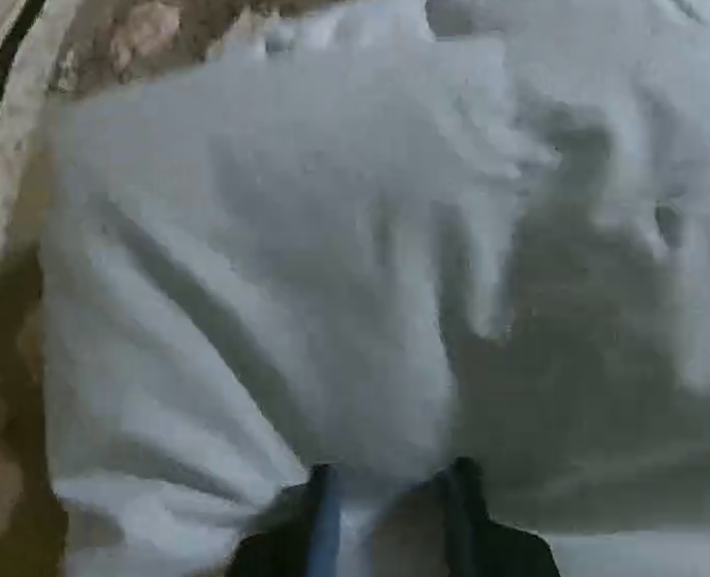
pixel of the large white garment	(595, 290)
